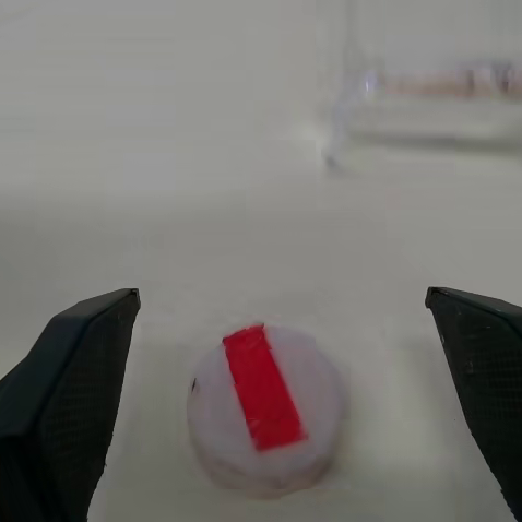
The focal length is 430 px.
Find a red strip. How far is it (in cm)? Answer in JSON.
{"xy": [264, 407], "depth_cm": 8.8}
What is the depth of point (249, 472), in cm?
8.5
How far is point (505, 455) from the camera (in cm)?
7.3
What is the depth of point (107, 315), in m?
0.081
